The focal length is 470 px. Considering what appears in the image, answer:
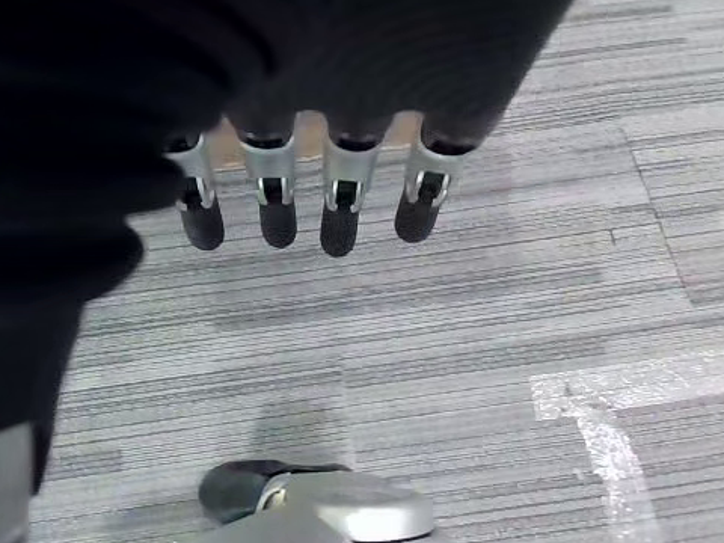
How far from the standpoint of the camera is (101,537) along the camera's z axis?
0.524 meters

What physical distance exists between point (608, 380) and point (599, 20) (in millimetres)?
553

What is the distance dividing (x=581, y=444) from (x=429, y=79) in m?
0.619

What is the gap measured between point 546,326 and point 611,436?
14.9 centimetres

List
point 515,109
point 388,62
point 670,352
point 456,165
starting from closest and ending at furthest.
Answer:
point 388,62, point 456,165, point 670,352, point 515,109

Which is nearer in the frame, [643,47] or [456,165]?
[456,165]

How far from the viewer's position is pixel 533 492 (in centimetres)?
57.2

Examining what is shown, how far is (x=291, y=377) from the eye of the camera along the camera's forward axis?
602 mm

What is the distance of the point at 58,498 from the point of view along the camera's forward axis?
53.3 cm

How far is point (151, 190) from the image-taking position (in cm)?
5.9

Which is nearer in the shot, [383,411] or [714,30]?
[383,411]

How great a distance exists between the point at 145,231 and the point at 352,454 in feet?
1.381

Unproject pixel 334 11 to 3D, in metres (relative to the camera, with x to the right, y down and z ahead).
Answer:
(-0.004, -0.033, 0.065)

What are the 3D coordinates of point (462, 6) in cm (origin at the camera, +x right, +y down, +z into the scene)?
(1.3, -3.5, 7.0)

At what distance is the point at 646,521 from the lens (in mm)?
570

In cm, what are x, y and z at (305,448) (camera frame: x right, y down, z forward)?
(-7.0, 22.3, 57.4)

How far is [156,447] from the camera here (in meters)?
0.562

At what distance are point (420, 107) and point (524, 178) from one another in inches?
26.44

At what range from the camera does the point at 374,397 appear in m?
0.599

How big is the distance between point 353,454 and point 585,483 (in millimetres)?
272

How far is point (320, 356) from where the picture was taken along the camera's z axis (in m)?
0.613

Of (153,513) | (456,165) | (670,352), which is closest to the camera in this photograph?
(456,165)

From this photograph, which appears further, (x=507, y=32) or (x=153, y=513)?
(x=153, y=513)
